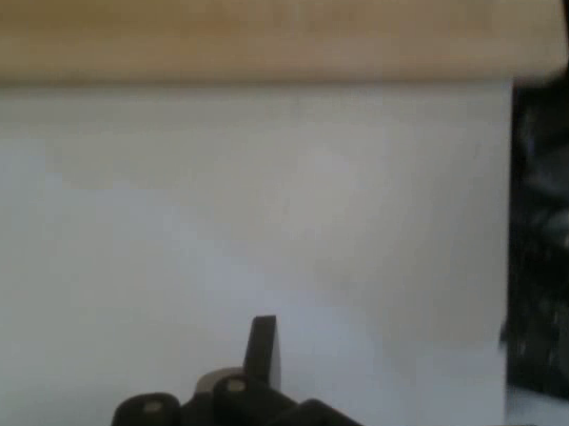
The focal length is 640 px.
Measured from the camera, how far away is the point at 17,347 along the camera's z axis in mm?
283

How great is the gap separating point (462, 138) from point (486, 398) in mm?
140

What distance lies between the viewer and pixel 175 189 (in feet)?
1.014

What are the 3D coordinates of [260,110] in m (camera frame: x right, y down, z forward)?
(-0.012, -0.052, 0.325)

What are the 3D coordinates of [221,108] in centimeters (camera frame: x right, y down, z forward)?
(-3.1, -5.2, 32.0)

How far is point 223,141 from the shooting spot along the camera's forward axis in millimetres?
318

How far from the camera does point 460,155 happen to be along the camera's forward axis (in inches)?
13.75

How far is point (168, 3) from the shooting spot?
31.3cm

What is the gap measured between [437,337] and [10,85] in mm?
242

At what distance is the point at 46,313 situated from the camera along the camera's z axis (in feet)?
0.944

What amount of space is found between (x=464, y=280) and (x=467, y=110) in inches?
3.71

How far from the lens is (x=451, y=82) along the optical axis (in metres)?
0.347

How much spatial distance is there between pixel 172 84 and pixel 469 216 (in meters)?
0.171

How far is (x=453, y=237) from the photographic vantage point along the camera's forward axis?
0.341 m

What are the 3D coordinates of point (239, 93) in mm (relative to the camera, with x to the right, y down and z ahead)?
(-23, -61, 324)

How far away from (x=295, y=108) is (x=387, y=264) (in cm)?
9.4

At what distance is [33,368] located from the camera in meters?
0.283
